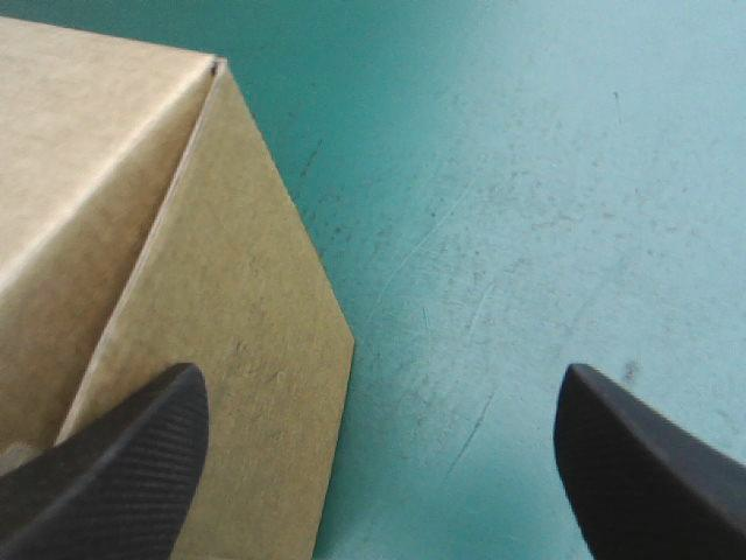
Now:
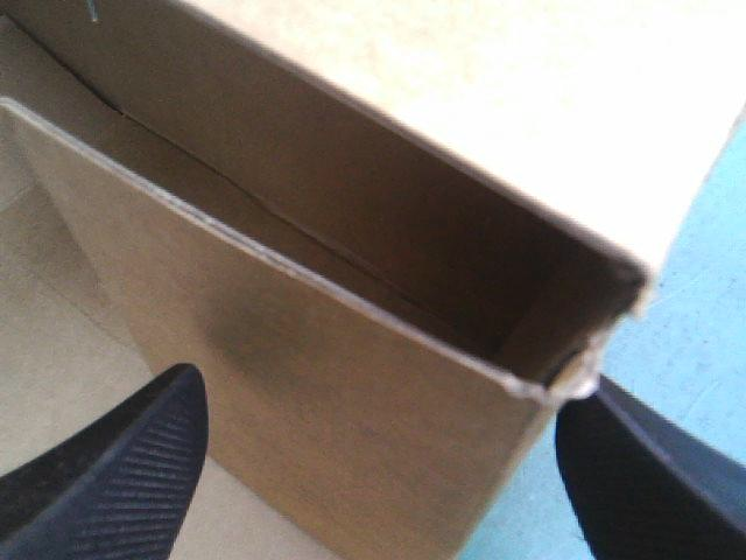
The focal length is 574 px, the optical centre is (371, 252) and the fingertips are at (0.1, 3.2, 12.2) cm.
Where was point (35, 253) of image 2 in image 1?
out of view
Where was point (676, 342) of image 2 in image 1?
[453, 261]
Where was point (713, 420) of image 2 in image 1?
[494, 319]
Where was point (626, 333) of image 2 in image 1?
[411, 268]
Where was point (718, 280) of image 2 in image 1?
[480, 193]
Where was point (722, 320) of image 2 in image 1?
[488, 229]
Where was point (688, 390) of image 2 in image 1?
[470, 300]
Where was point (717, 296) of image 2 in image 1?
[481, 209]
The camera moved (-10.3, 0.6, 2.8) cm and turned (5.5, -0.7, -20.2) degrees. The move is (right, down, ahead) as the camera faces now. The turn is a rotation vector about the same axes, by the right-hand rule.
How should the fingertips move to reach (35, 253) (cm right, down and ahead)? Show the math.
Same point in image 1: out of view, so can't triangulate
Estimated depth ≈ 29.6 cm
Right of the camera ≈ -17.1 cm
Down from the camera ≈ 0.1 cm
Offset = (right, down, depth) − fingertips = (-17.1, 0.1, 29.6) − (0.1, 3.2, 12.2) = (-17.2, -3.1, 17.4) cm
Would the fingertips close on that exact spot? no
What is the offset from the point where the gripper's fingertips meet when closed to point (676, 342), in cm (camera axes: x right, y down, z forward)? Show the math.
Same point in image 1: (453, 261)
Lens distortion: small
Corrected for the turn = (453, 261) rotated by (-5.5, 0.7, 20.2) degrees = (443, 345)
Disparity in x = 443 − 676 = -233 px
Pixels from centre = 443 − 371 = 72 px
Depth = (focal length × move right − pixels from centre × move ahead) ÷ disparity = (574 × (-10.3) − 72 × 2.8) ÷ (-233) = (-5912.2 − 201.6) ÷ (-233) = -6113.8 ÷ (-233) = 26.2 cm
Right of the camera ≈ 13.7 cm
Down from the camera ≈ 4.0 cm
Offset = (right, down, depth) − fingertips = (13.7, 4.0, 26.2) − (0.1, 3.2, 12.2) = (13.6, 0.8, 14.0) cm
Would the fingertips close on that exact spot? no
